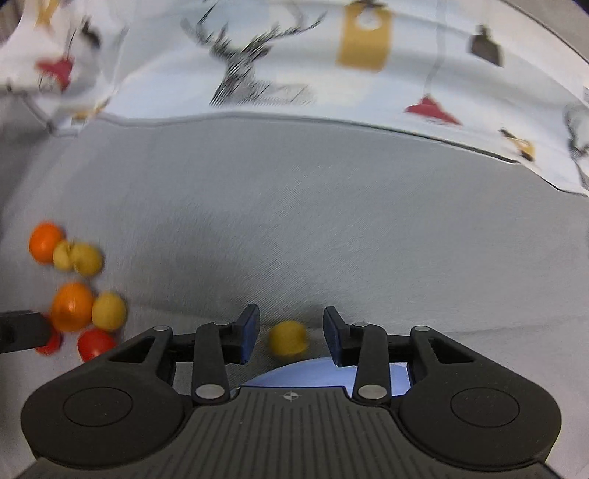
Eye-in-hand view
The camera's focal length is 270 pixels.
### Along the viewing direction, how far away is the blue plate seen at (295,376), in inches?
Estimated at 5.5 in.

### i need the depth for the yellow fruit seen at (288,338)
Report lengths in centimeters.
About 15.9 cm.

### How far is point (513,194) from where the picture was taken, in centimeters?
The camera is 23.6 cm from point (513,194).

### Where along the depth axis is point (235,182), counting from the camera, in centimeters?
About 22.7 cm from the camera.

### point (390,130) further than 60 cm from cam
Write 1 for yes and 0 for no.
0

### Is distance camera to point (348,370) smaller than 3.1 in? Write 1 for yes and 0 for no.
0

